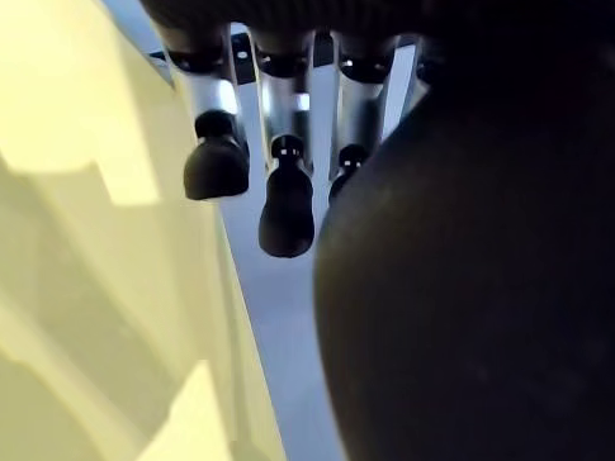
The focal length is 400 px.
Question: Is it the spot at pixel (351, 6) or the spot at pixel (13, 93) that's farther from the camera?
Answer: The spot at pixel (13, 93)

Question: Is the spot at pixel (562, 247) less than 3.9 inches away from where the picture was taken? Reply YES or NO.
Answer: YES

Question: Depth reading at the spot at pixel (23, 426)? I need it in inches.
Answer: Around 4.9 inches

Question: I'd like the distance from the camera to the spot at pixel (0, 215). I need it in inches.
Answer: Around 5.9 inches

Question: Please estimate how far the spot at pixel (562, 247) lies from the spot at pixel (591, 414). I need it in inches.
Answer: Around 0.7 inches

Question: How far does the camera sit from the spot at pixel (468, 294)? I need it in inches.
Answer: Around 1.9 inches

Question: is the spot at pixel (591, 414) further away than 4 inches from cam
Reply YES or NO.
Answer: NO

